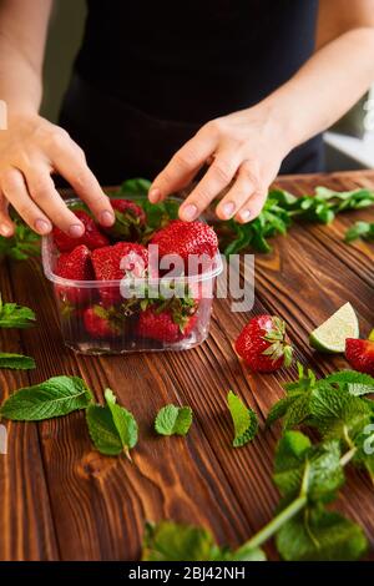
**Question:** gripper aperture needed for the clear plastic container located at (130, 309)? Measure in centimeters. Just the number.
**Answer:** 11

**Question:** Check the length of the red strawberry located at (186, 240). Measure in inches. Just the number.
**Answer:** 2

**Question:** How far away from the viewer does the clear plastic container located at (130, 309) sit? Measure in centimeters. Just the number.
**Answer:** 85

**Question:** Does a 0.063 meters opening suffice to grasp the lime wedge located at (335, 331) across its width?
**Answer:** yes

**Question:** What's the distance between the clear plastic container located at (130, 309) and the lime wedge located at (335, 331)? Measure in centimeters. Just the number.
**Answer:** 16

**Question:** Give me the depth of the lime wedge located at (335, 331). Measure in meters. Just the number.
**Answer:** 0.90

